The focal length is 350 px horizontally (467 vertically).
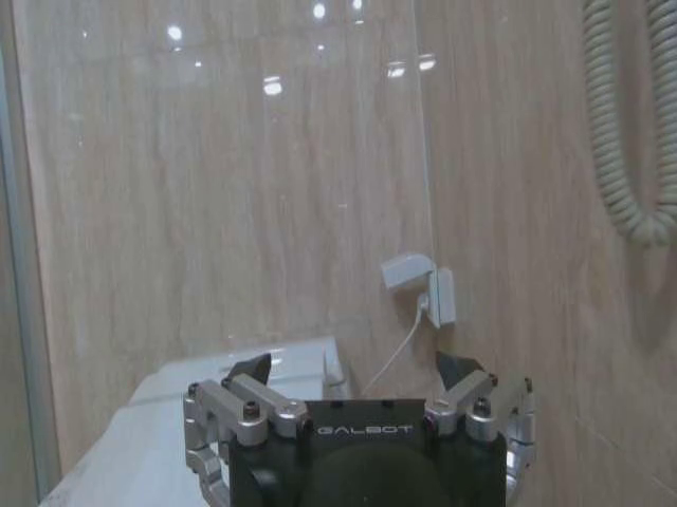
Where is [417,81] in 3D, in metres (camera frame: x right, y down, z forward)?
(0.190, -0.332, 0.860)

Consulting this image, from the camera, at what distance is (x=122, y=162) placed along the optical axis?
2.907 ft

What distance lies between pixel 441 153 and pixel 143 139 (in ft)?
2.47

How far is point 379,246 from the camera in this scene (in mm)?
845

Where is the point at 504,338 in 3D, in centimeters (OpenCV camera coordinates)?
(23.9, 9.0, 50.3)

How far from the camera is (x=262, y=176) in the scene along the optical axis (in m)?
0.87

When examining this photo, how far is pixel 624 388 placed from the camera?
0.903ft

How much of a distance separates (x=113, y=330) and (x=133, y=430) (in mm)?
387

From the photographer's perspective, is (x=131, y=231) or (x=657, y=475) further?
(x=131, y=231)

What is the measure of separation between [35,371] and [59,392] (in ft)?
0.25

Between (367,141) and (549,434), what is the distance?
624mm

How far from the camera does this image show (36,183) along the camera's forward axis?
890 mm

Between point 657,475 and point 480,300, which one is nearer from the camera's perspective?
point 657,475

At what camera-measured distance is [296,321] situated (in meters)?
0.85

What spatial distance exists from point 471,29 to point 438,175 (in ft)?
0.87

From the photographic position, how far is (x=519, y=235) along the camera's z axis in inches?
17.20

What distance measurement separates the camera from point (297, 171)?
869mm

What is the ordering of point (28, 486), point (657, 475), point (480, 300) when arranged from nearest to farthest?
point (657, 475)
point (480, 300)
point (28, 486)

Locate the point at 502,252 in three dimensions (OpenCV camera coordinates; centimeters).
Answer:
(23.1, -0.5, 48.9)

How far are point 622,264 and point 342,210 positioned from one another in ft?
2.08

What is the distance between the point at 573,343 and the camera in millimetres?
337

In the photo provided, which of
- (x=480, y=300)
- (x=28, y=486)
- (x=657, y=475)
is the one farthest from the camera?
(x=28, y=486)
